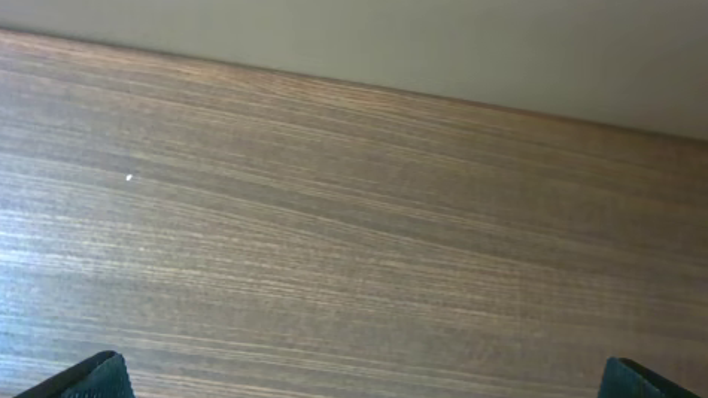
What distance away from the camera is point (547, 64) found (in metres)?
0.359

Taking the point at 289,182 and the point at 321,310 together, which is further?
the point at 289,182

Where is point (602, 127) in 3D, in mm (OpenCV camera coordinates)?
(226, -65, 432)

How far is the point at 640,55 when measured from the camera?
33.8 centimetres

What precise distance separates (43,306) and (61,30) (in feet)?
0.675

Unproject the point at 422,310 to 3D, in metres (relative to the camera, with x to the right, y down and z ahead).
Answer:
(0.050, 0.082, 0.353)

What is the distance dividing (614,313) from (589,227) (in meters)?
0.071

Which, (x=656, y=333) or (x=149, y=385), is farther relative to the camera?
(x=656, y=333)

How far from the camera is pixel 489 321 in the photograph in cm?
35.8

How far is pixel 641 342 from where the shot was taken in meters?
0.372

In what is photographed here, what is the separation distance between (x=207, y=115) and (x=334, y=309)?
0.176 m

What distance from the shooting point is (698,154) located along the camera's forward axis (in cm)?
44.1

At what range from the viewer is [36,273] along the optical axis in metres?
0.320

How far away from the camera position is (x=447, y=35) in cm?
33.6

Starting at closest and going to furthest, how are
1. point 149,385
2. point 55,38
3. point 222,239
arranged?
point 149,385 < point 222,239 < point 55,38

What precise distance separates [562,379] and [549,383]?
12 mm

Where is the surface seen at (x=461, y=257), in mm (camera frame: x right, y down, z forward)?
(83, 45, 371)

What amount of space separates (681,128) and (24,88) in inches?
21.48

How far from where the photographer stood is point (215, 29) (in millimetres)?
353

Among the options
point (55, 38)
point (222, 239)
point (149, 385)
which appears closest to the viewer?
point (149, 385)

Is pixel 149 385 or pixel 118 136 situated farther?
pixel 118 136

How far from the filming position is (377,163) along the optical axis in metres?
0.385

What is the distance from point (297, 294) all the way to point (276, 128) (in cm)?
12.9
